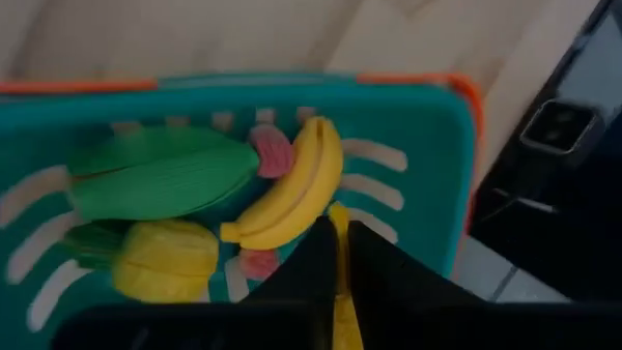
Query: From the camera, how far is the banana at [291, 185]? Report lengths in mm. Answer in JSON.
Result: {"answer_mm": 208}
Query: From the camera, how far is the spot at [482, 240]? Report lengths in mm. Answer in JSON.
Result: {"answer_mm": 337}
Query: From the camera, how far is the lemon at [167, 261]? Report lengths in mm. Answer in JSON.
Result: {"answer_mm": 182}
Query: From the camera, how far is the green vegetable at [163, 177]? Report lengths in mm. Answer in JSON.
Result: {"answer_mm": 166}
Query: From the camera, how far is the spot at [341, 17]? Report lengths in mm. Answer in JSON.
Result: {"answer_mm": 215}
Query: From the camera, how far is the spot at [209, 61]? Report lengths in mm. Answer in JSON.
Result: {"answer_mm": 193}
